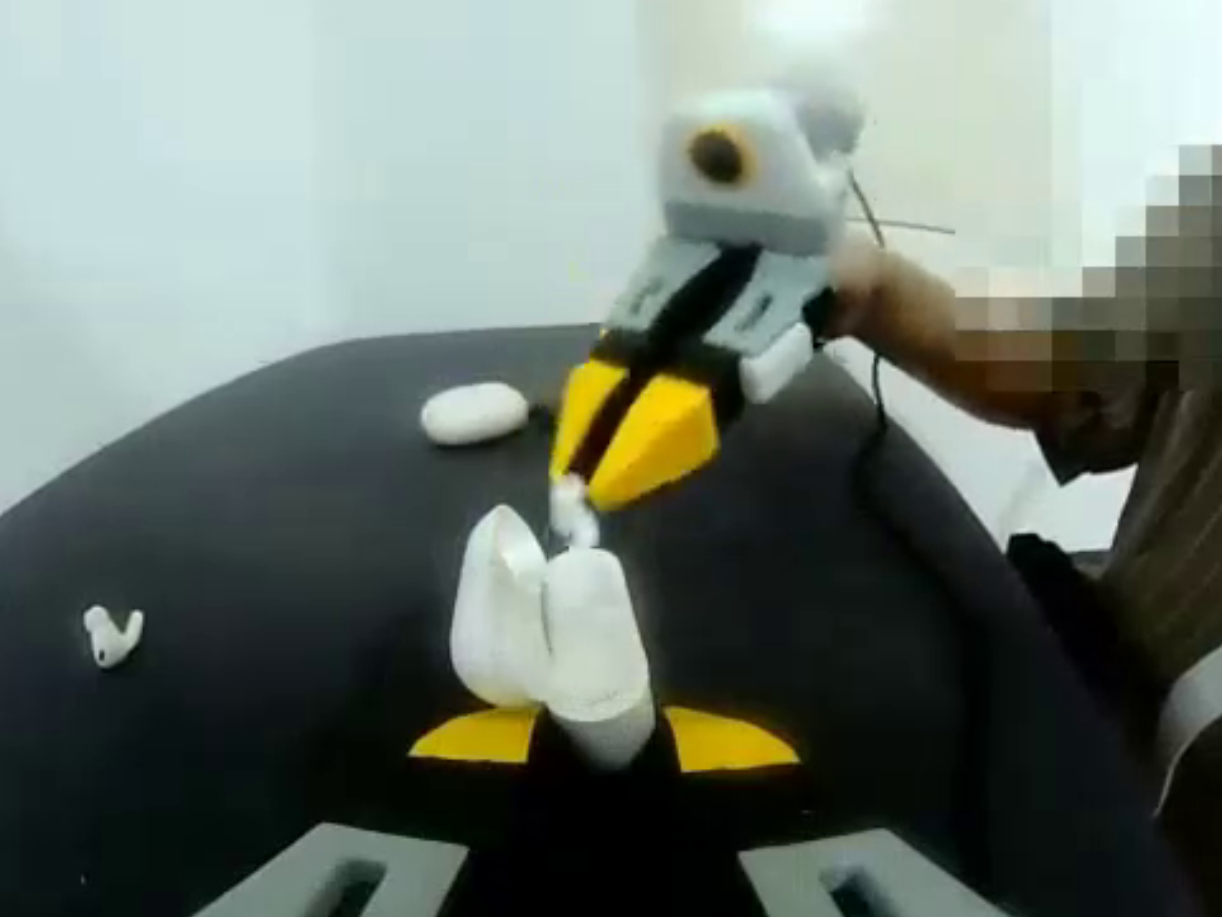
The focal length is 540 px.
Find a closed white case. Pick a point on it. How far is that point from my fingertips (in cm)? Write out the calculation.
Where the fingertips would meet: pixel (597, 667), depth ≈ 12.4 cm
Closed white case: pixel (473, 415), depth ≈ 29.5 cm
Forward = object depth - fingertip depth = 29.5 - 12.4 = 17.1 cm
Right of the fingertips ≈ -7.3 cm
Down from the fingertips ≈ -7.5 cm
Straight-line distance = sqrt(forward^2 + right^2 + down^2) = sqrt(17.1^2 + (-7.3)^2 + (-7.5)^2) = 20.0 cm
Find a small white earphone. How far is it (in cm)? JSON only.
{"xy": [572, 511], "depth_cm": 17.6}
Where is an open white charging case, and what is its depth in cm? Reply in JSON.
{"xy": [552, 628], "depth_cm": 11.4}
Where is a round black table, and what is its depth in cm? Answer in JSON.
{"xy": [158, 522], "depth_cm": 22.5}
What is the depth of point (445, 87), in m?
0.559
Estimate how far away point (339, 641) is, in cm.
15.2
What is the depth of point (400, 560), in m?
0.196
